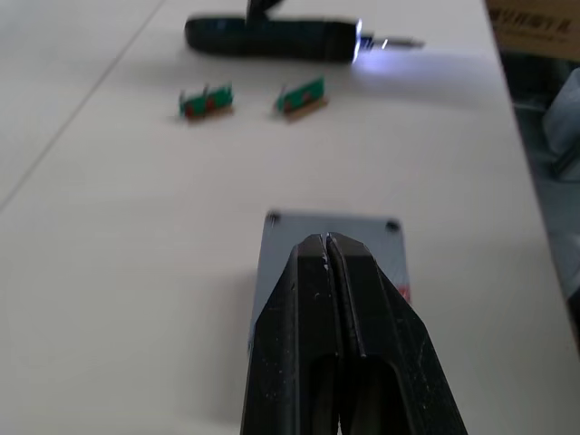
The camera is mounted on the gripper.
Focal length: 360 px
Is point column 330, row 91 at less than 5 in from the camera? No.
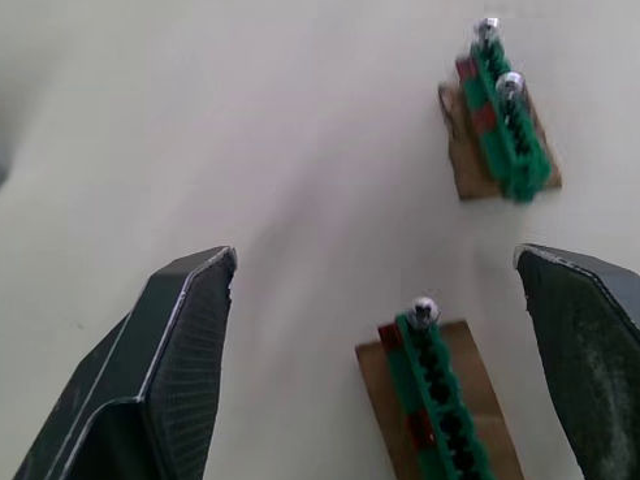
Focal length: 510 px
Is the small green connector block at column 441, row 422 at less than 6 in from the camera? Yes.
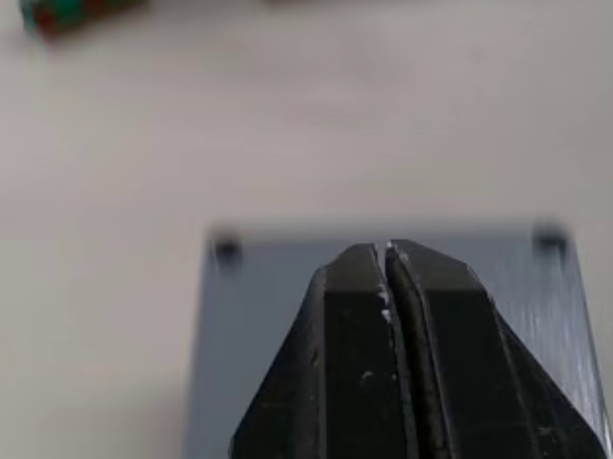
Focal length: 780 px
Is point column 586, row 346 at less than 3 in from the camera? No.
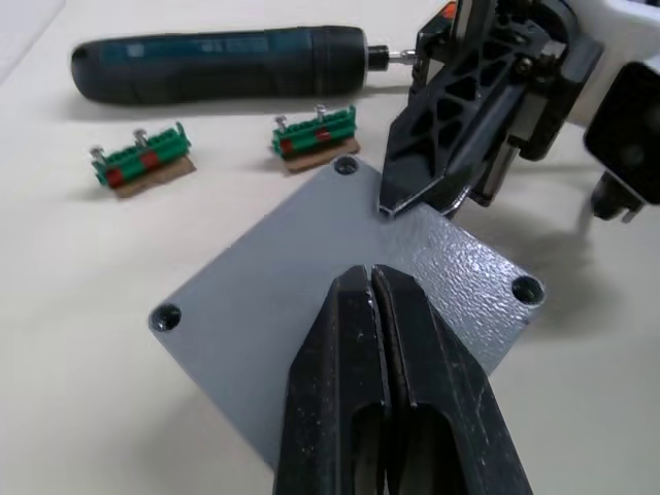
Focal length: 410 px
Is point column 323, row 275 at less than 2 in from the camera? No.
